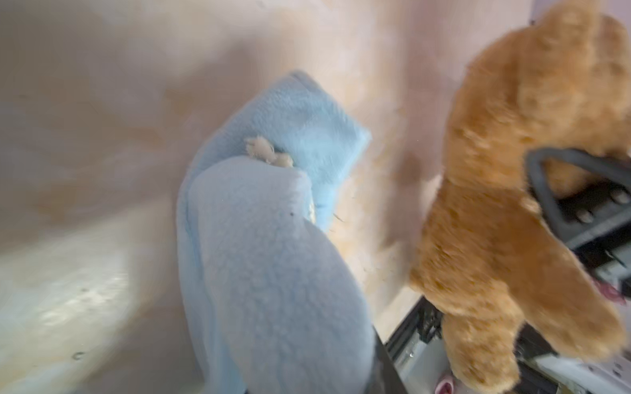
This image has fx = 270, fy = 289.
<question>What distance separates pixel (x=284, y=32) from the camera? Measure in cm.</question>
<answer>Pixel (x=284, y=32) sits about 14.1 centimetres away.</answer>
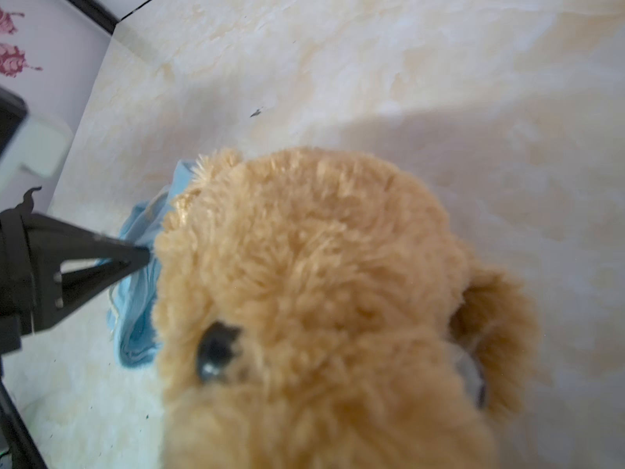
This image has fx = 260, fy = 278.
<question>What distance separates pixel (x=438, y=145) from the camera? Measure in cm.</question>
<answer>Pixel (x=438, y=145) sits about 17.1 centimetres away.</answer>
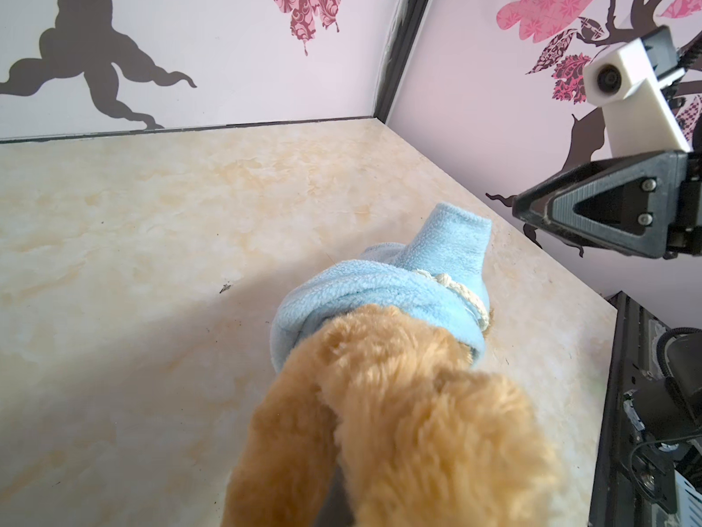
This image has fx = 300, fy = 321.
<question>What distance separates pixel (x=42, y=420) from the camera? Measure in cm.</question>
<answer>Pixel (x=42, y=420) sits about 23.8 centimetres away.</answer>
